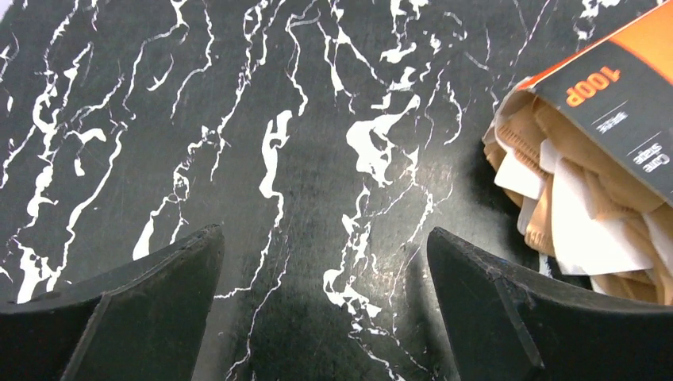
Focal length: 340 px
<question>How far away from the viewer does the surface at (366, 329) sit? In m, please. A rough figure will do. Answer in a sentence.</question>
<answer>That's 0.16m.</answer>
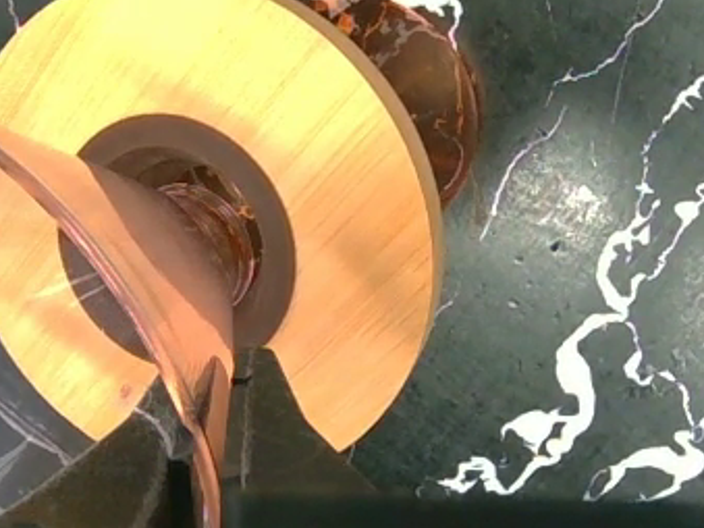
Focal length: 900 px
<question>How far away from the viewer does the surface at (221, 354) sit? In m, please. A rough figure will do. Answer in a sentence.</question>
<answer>That's 0.14m.</answer>
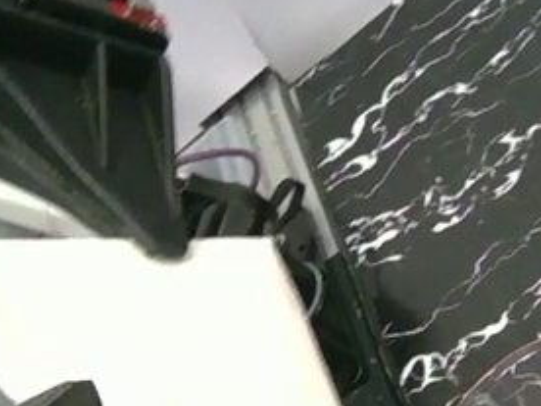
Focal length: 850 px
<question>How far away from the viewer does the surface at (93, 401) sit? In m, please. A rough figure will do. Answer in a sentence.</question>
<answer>That's 0.15m.</answer>
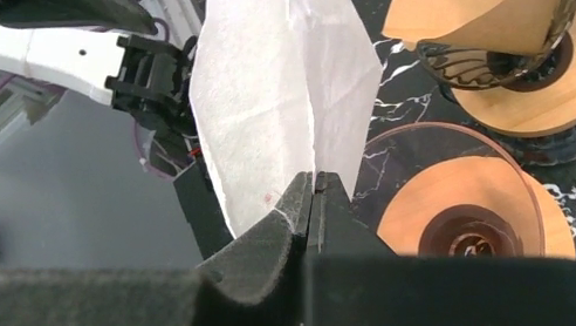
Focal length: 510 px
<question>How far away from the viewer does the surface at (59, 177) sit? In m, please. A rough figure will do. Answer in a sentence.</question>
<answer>That's 0.79m.</answer>
